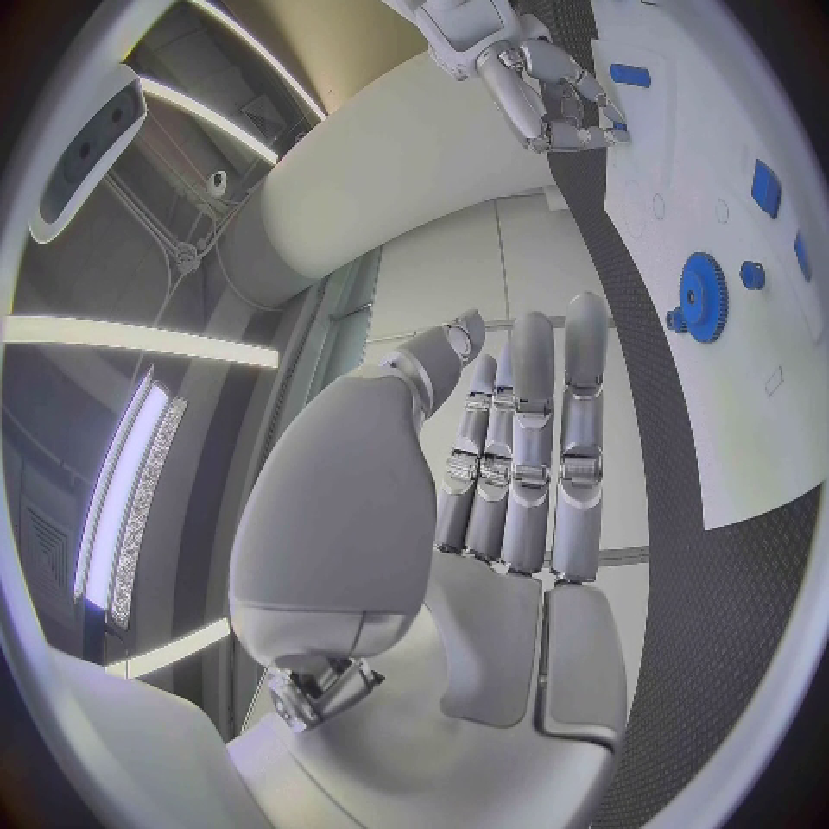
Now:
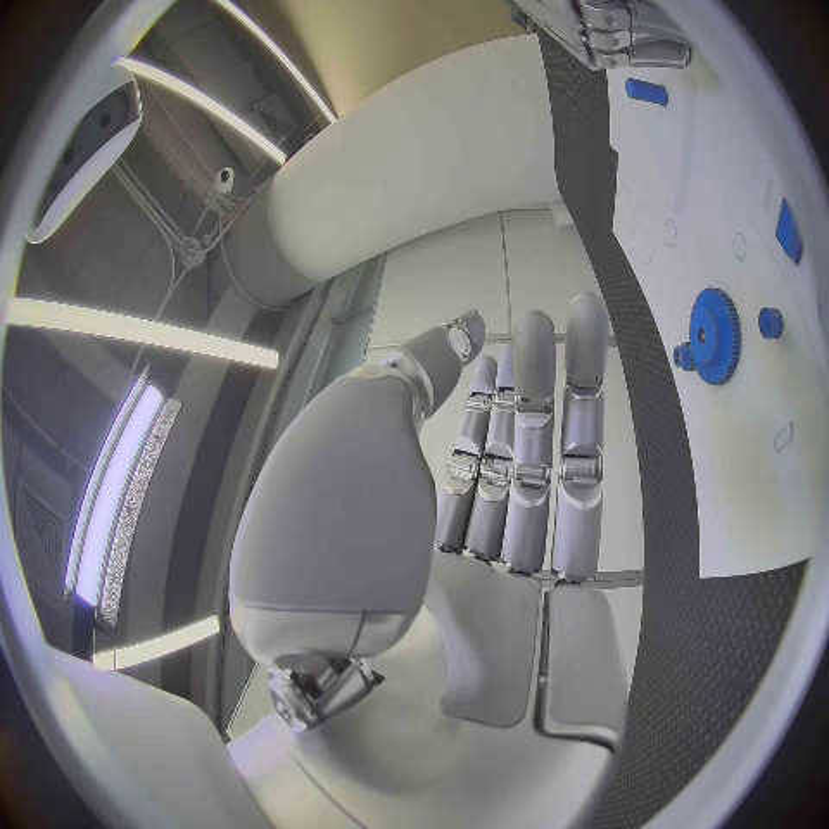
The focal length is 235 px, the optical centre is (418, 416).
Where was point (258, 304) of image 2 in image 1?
[255, 306]
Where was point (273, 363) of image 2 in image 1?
[273, 363]
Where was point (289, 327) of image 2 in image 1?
[287, 326]
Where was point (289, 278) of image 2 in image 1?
[285, 278]
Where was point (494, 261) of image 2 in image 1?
[490, 249]
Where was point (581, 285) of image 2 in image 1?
[578, 275]
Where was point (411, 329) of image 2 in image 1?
[410, 320]
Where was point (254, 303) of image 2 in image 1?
[251, 304]
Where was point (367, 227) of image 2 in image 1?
[362, 222]
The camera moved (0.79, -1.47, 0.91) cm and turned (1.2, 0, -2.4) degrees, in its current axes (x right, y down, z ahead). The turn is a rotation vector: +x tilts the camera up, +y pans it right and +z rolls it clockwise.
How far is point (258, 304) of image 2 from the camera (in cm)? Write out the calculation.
In image 1: (255, 306)
Lens distortion: too large to triangulate
Estimated depth ≈ 167.7 cm
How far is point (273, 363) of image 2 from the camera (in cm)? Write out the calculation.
In image 1: (273, 363)
Lens distortion: too large to triangulate
Estimated depth ≈ 138.8 cm
